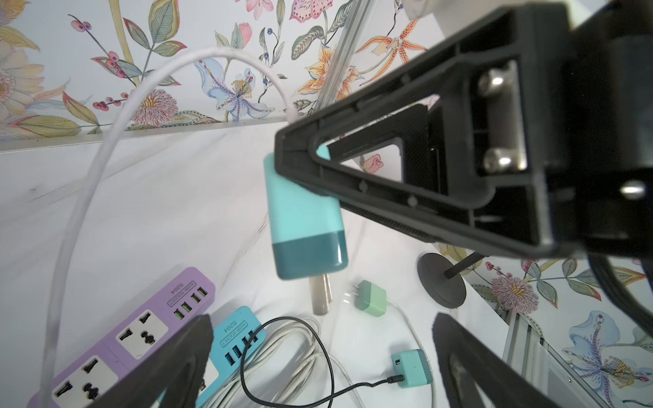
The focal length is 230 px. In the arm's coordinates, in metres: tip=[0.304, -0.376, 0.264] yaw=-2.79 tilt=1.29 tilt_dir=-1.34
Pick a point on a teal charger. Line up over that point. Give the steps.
Teal charger: pixel (303, 219)
Where the gripper would land: (238, 402)
Offset right in the picture ~ -0.022 m, ignoring height (the point only appears right of the landing spot because of the viewpoint)
Offset up in the picture ~ 0.020 m
Picture right, in the arm's axes = (cos(yaw), sin(yaw)) = (cos(-2.79), sin(-2.79)) = (-0.939, -0.344)
Picture up, in the arm's axes = (-sin(yaw), cos(yaw)) = (0.344, -0.939)
Move = offset right * picture right + offset up * picture up = -0.022 * (-0.939, -0.344) + 0.020 * (0.344, -0.939) = (0.028, -0.011) m
Goal = tip + move = (0.304, -0.376) + (0.028, -0.011) = (0.332, -0.387) m
Distance to move = sqrt(0.028**2 + (-0.011)**2) = 0.030 m
Lined up already (within 0.02 m)? 0.030 >= 0.02, so no
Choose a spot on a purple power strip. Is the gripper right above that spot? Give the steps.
Purple power strip: pixel (141, 325)
Where the gripper would land: (238, 402)
Offset right in the picture ~ -0.117 m
Offset up in the picture ~ 0.053 m
Picture right, in the arm's axes = (cos(yaw), sin(yaw)) = (cos(-2.79), sin(-2.79)) = (-0.939, -0.344)
Picture up, in the arm's axes = (-sin(yaw), cos(yaw)) = (0.344, -0.939)
Move = offset right * picture right + offset up * picture up = -0.117 * (-0.939, -0.344) + 0.053 * (0.344, -0.939) = (0.128, -0.010) m
Goal = tip + move = (0.304, -0.376) + (0.128, -0.010) = (0.432, -0.386) m
Distance to move = sqrt(0.128**2 + (-0.010)**2) = 0.128 m
Lined up (within 0.02 m)? 0.128 >= 0.02, so no
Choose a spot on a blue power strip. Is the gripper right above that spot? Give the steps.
Blue power strip: pixel (237, 336)
Where the gripper would land: (238, 402)
Offset right in the picture ~ -0.019 m
Offset up in the picture ~ 0.054 m
Picture right, in the arm's axes = (cos(yaw), sin(yaw)) = (cos(-2.79), sin(-2.79)) = (-0.939, -0.344)
Picture up, in the arm's axes = (-sin(yaw), cos(yaw)) = (0.344, -0.939)
Move = offset right * picture right + offset up * picture up = -0.019 * (-0.939, -0.344) + 0.054 * (0.344, -0.939) = (0.036, -0.044) m
Goal = tip + move = (0.304, -0.376) + (0.036, -0.044) = (0.340, -0.420) m
Distance to move = sqrt(0.036**2 + (-0.044)**2) = 0.057 m
Lined up (within 0.02 m)? 0.057 >= 0.02, so no
